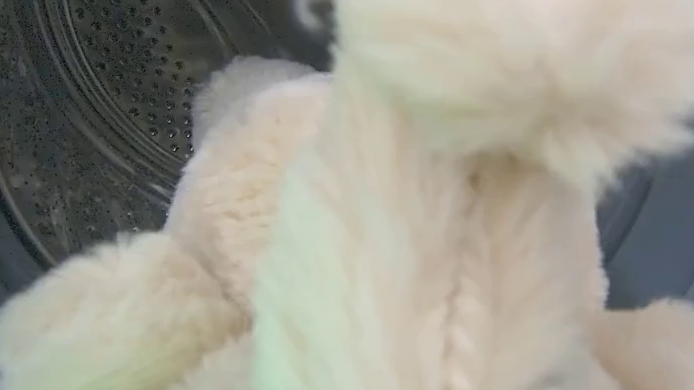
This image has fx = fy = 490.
Estimate how far from the lens the shiny perforated steel drum @ (101, 77) is.
1) 510 mm
2) 361 mm
1

If you measured from the camera, would point (5, 257) or point (174, 24) be closer?
1) point (5, 257)
2) point (174, 24)
1

Point (667, 249) — depth?
1) 73 mm
2) 128 mm
3) 223 mm
3

